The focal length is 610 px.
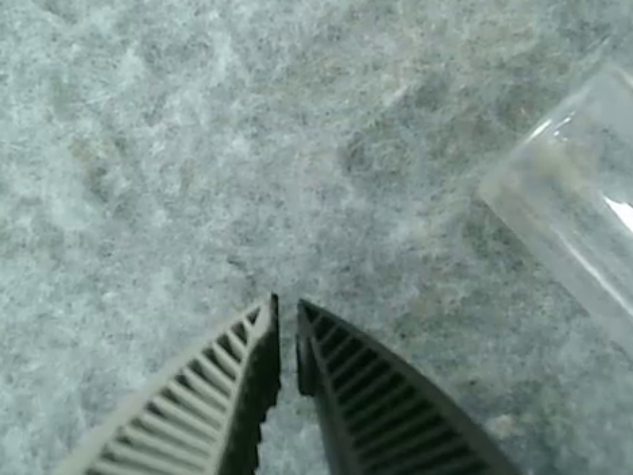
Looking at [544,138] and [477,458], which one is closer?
[477,458]

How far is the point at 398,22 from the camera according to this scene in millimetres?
159

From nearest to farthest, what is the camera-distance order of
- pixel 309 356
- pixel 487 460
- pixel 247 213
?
pixel 487 460 → pixel 309 356 → pixel 247 213

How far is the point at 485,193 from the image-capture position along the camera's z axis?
0.147 metres

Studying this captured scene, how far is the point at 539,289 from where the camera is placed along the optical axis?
0.461 ft

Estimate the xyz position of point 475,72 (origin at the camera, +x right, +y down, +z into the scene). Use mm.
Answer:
(41, -42, 154)

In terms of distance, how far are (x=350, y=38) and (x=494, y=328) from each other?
0.082 metres

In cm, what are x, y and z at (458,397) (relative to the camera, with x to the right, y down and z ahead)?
(3.2, 3.6, 13.7)

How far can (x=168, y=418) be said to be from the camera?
96 mm

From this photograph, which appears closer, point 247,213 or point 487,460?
point 487,460

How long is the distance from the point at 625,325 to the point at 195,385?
0.098 metres

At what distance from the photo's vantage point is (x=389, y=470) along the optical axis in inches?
3.32

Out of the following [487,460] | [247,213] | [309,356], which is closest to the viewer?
[487,460]

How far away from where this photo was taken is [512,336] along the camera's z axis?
0.139m

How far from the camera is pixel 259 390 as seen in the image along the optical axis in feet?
0.361

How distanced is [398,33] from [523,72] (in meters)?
0.033

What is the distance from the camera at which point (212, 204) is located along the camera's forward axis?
15.2cm

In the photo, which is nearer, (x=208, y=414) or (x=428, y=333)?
(x=208, y=414)

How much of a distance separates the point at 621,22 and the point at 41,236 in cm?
15.6

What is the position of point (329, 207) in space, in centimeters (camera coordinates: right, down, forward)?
(0.3, -0.7, 14.9)

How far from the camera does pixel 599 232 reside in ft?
0.464

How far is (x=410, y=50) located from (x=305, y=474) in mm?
107

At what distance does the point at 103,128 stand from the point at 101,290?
0.042 m
